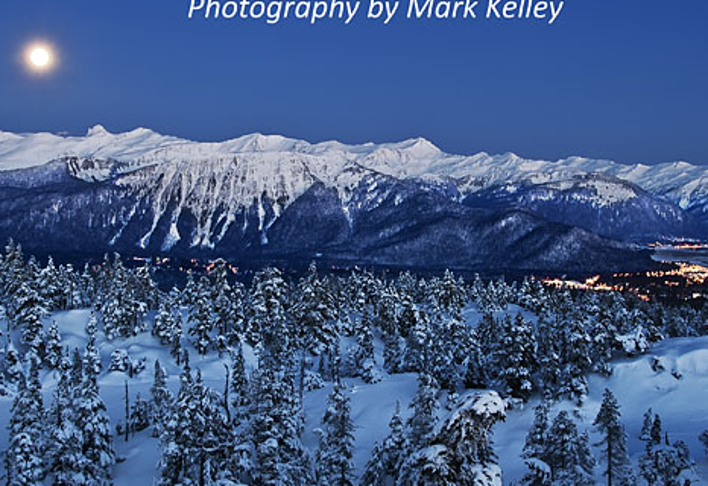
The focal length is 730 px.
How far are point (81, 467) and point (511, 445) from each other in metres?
50.1

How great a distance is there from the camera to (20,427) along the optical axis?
60956mm

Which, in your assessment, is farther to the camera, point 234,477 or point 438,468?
point 234,477

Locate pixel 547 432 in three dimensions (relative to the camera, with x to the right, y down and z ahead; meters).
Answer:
(15.70, 15.22, 60.57)

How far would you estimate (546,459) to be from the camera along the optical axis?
58.7 metres

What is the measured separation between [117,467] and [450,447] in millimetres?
61090

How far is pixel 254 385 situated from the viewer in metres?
38.5

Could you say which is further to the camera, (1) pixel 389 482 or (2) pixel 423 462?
(1) pixel 389 482

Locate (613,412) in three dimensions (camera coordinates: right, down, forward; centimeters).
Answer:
(2145, 1394, 6171)

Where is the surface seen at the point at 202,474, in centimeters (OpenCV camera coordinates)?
(-969, 1480, 4856)

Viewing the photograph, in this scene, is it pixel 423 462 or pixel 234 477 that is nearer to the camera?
pixel 423 462

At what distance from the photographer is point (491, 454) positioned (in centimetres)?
2502

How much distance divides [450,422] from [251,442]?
603 inches

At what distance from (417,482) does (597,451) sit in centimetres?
5928

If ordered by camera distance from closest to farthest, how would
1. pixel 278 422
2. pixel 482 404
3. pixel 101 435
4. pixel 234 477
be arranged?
pixel 482 404 < pixel 234 477 < pixel 278 422 < pixel 101 435

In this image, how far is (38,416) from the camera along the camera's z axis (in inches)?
2468

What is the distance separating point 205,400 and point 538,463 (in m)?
22.9

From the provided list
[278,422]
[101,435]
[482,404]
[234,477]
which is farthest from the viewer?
[101,435]

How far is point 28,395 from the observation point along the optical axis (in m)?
64.0

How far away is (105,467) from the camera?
64047 mm

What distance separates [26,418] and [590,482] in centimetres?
4422

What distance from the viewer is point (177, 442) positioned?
59835 mm

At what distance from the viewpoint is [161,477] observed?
61.2 metres
